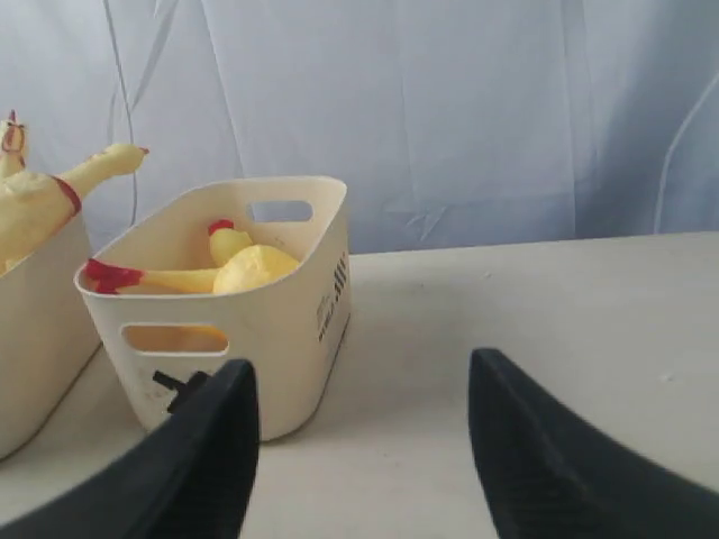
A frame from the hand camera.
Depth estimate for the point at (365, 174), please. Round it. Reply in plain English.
The point at (365, 174) sits about 79 cm away.

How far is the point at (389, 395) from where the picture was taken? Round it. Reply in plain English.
46 cm, roughly.

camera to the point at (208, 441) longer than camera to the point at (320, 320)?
No.

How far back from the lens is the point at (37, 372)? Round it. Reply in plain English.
About 48 cm from the camera.

